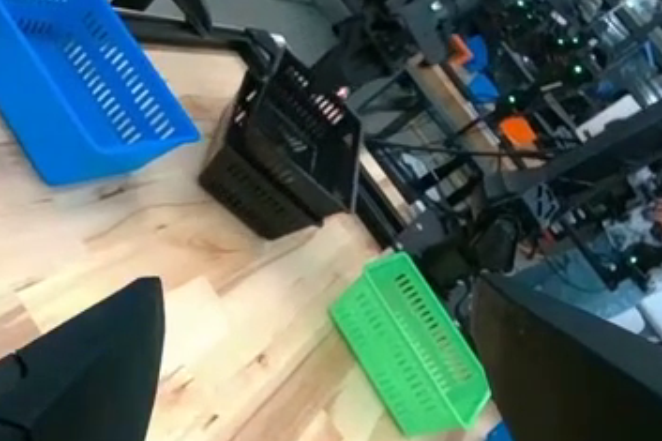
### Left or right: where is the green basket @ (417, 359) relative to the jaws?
Right.

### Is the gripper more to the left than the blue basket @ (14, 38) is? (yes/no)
No.

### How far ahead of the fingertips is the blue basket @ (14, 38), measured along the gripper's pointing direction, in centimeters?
Roughly 27.4 centimeters.

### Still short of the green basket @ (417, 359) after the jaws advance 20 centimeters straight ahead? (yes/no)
Yes.

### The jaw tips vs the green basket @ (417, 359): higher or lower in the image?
Higher.

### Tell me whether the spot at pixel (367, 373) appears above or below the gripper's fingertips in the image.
Below.

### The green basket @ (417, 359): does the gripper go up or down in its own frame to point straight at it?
Down.

